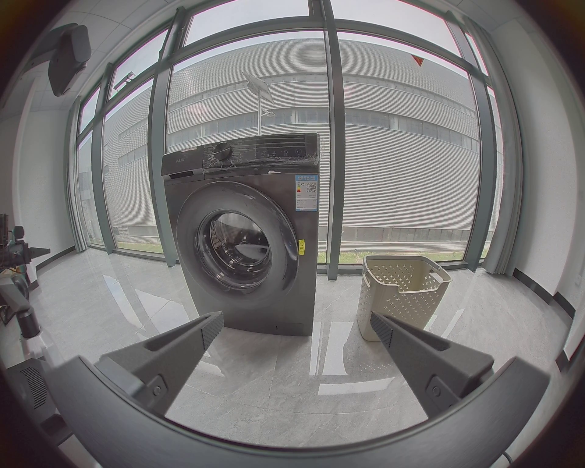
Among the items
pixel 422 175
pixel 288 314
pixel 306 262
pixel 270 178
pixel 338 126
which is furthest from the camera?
pixel 422 175

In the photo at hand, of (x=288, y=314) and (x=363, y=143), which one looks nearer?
(x=288, y=314)

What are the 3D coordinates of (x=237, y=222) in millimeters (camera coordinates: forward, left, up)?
(569, 206, 41)

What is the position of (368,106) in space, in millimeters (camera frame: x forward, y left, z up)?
(825, -509, 856)

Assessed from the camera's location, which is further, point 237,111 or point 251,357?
point 237,111

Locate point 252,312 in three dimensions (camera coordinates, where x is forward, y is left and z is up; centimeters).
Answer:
(64.4, 17.9, -35.0)

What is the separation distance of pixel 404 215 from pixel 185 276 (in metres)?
1.44

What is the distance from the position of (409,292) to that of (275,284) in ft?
1.69

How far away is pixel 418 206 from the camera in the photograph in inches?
39.99

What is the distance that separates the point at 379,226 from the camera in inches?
43.12

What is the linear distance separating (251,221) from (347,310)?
0.73 metres

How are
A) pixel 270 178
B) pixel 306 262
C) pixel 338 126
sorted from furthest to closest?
1. pixel 338 126
2. pixel 306 262
3. pixel 270 178

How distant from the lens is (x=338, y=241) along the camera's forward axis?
1048 mm

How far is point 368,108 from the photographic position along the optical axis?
2.726ft

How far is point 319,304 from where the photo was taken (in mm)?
898

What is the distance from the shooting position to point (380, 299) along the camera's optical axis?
0.53 metres

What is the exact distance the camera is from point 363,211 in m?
1.07

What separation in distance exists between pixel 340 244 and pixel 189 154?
0.98 meters

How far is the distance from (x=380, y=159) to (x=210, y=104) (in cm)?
134.4

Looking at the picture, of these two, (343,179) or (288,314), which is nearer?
(288,314)

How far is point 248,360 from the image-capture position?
55.3 cm

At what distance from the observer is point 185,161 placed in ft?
1.51

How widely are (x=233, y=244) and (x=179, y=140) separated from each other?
1187mm
